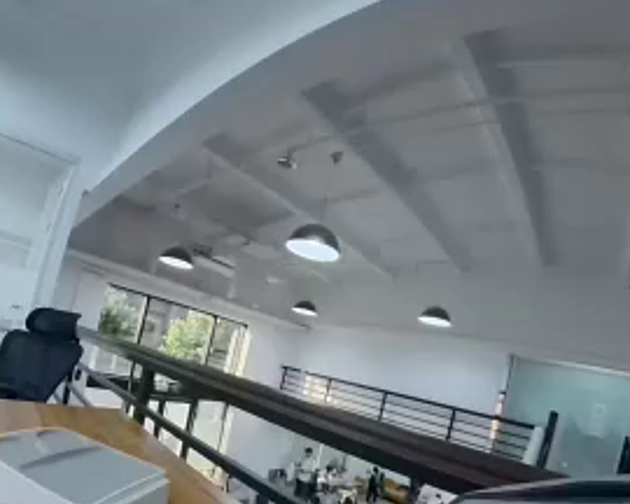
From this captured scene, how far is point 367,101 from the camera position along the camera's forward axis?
3690 mm

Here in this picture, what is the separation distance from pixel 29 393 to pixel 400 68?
3.659m

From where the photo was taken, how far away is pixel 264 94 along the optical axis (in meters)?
1.609

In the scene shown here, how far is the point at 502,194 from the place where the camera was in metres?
4.411

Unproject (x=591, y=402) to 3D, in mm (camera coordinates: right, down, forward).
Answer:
(4999, 2306, 4963)

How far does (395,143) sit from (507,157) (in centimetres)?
122.5

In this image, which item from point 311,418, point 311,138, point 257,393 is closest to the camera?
point 311,418

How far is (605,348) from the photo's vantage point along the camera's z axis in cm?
485.5

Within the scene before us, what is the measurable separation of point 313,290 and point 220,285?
213.0cm

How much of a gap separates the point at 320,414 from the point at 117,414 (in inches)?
29.47

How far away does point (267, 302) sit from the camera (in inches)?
278.62

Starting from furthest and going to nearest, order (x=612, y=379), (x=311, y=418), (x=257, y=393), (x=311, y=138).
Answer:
(x=612, y=379) → (x=311, y=138) → (x=257, y=393) → (x=311, y=418)

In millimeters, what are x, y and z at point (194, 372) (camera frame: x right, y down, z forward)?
(-372, 353, 1000)

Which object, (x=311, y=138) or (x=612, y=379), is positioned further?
(x=612, y=379)

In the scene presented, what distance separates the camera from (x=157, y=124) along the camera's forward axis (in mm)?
2105

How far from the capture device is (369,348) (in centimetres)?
697.2

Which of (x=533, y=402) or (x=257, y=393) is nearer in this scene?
(x=257, y=393)

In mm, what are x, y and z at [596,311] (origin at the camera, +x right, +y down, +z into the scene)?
(4800, 694, 5142)

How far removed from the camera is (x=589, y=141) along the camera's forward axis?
10.458 feet

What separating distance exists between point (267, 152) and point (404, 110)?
1.709m

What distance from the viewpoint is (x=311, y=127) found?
407.4 centimetres

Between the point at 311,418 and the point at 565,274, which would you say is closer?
the point at 311,418

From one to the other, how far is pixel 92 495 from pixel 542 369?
715.0cm
